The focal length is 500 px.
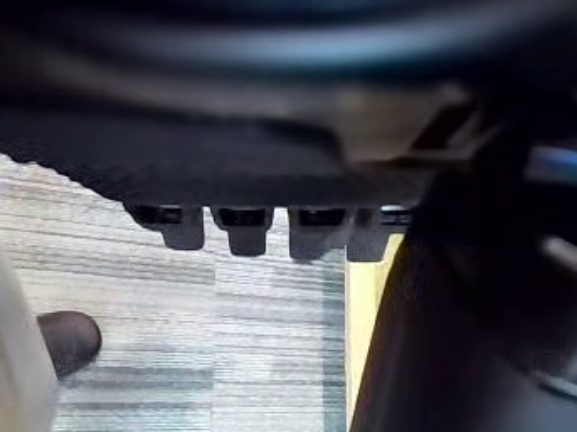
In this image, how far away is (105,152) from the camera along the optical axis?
62mm

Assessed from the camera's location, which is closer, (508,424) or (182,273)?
(508,424)

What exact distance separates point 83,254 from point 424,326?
0.53 metres

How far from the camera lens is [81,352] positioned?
0.48m

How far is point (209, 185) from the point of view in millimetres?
71

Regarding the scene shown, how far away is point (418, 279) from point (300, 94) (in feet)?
0.07

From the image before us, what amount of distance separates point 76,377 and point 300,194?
1.638 ft

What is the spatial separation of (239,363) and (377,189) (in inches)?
20.40

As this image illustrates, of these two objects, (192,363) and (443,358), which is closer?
(443,358)

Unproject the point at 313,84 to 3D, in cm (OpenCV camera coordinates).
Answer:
(0.2, -1.2, 4.9)

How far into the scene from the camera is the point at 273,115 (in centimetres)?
5.2

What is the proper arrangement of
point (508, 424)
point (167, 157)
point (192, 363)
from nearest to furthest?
point (508, 424)
point (167, 157)
point (192, 363)

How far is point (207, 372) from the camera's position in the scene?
0.53 metres

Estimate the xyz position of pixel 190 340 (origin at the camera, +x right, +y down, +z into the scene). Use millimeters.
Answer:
(-108, 138, 537)

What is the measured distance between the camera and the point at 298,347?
1.896 feet

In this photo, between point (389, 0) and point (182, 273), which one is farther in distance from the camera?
point (182, 273)

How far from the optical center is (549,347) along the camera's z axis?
0.04 m

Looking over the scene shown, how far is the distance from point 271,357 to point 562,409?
0.55 metres

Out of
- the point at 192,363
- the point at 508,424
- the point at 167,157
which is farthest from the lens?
the point at 192,363

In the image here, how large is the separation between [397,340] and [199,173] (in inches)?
1.31

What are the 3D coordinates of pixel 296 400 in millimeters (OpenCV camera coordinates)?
(10, 216, 559)

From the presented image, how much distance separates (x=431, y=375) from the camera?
1.83 inches

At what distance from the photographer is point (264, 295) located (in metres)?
0.58
